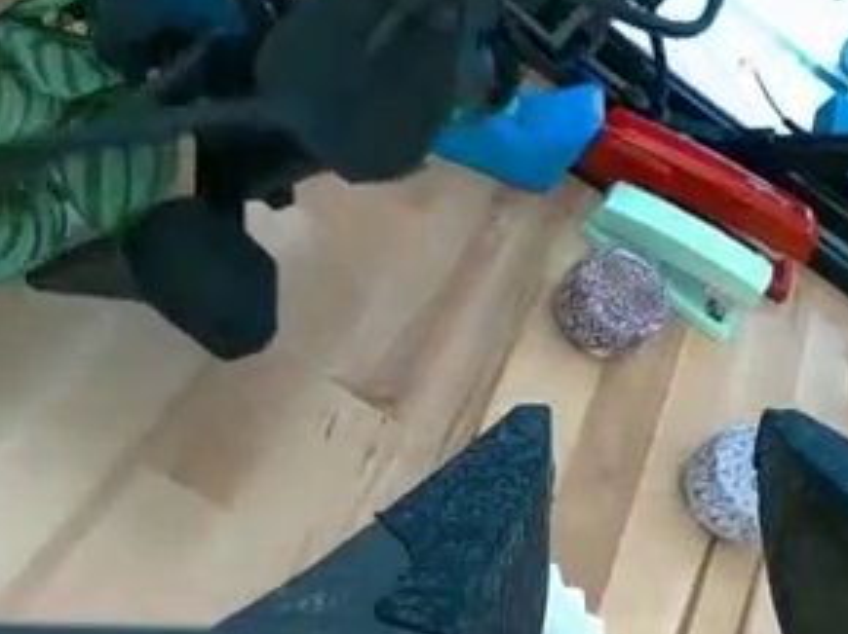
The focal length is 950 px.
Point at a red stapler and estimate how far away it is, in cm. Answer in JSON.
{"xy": [638, 153], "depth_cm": 61.6}
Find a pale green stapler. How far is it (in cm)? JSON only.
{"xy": [717, 273], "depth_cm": 58.0}
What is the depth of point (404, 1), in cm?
28.4
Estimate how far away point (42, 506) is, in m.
0.370
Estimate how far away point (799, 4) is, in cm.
257.0
